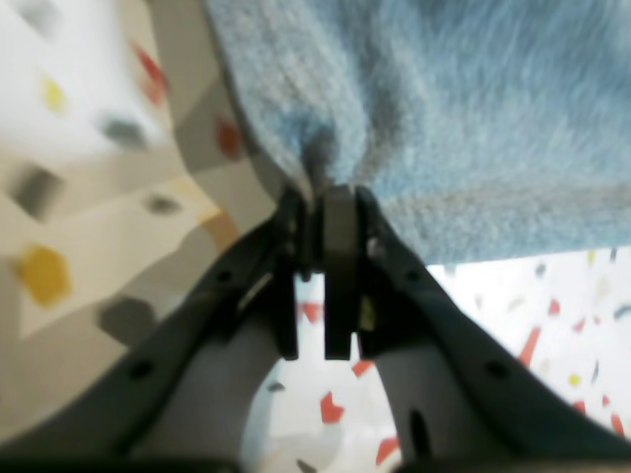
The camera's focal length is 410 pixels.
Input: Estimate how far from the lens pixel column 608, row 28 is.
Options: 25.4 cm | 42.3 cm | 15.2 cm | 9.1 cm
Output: 15.2 cm
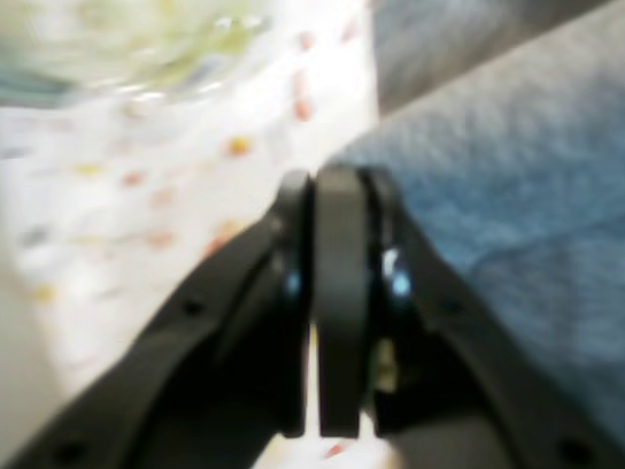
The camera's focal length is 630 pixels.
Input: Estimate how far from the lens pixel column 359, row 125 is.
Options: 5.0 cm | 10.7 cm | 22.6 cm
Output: 22.6 cm
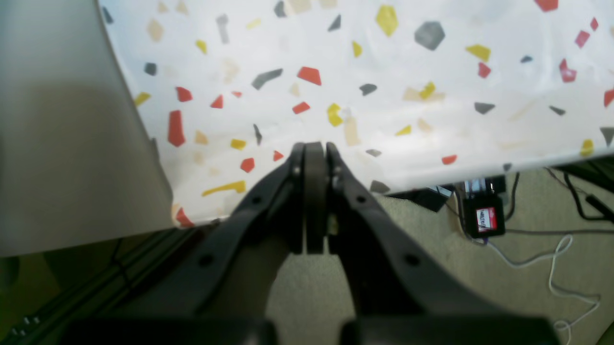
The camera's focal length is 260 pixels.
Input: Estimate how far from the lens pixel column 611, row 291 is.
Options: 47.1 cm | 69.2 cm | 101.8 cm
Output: 101.8 cm
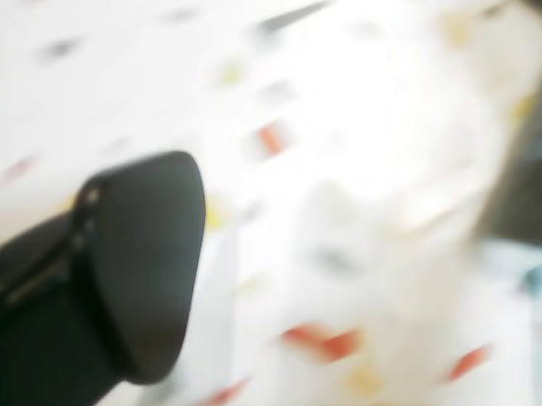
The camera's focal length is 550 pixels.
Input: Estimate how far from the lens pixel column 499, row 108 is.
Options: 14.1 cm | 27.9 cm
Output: 14.1 cm
